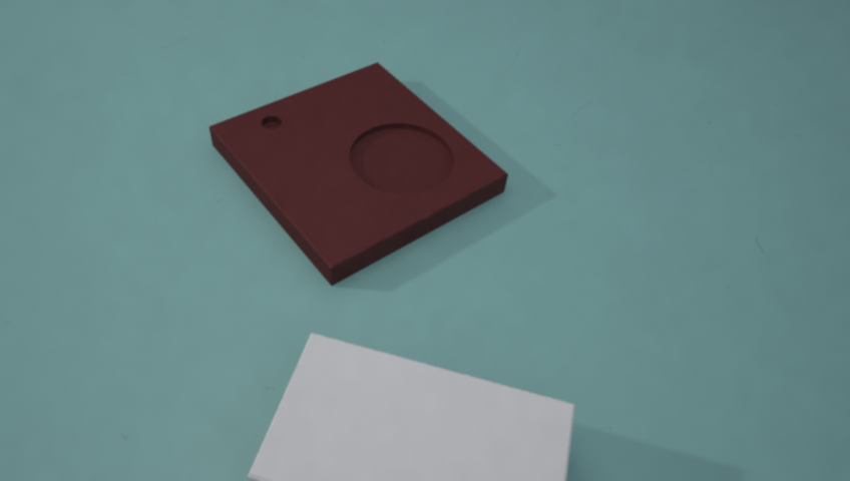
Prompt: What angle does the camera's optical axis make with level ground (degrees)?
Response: 49°

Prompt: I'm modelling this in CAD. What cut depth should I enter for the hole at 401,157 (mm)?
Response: 3 mm

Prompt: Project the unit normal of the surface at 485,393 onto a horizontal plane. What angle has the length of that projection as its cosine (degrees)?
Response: 90°

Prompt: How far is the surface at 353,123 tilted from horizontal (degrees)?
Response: 0°

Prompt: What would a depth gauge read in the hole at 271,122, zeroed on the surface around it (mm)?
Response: 4 mm

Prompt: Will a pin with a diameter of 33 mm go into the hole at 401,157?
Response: yes

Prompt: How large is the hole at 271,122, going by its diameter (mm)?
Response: 9 mm

